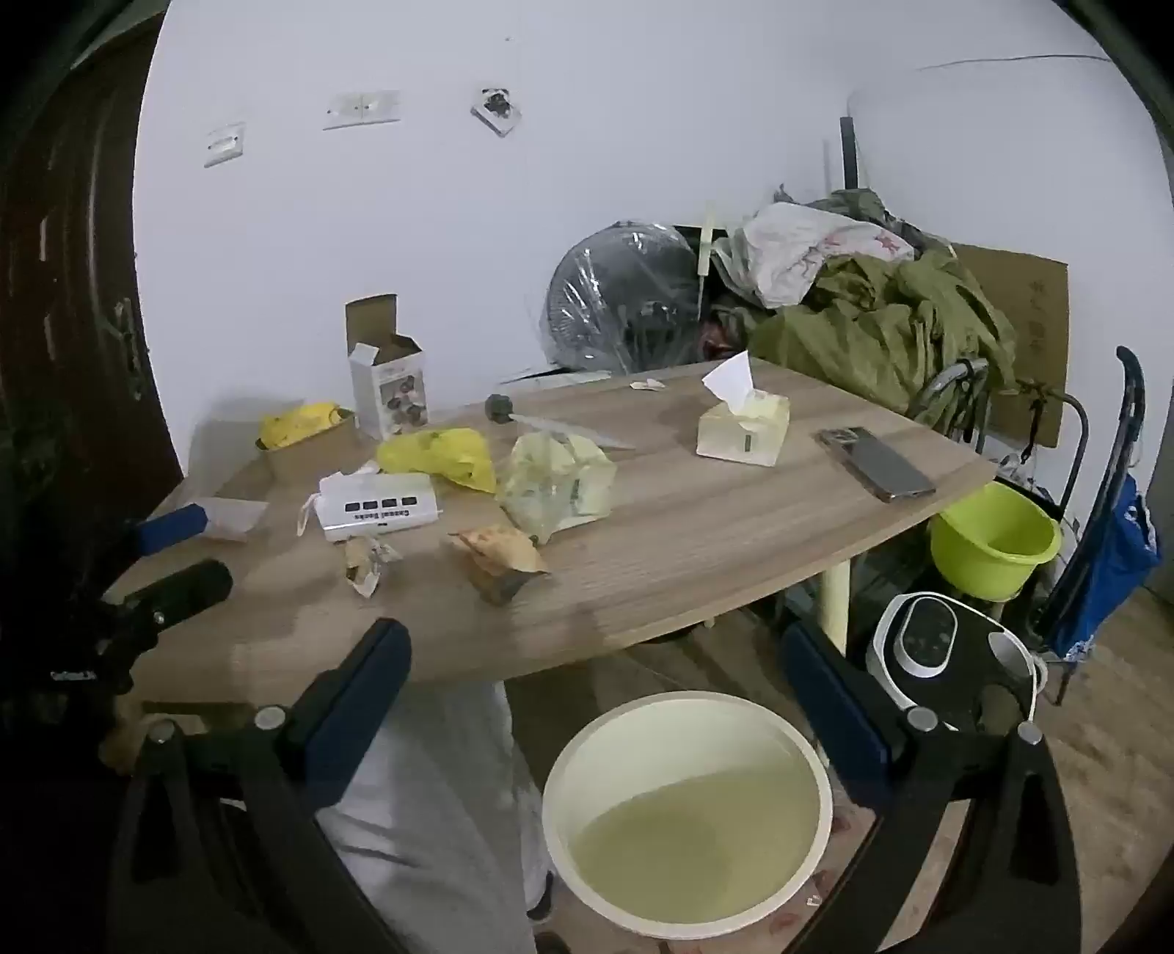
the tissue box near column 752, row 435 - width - 7 cm
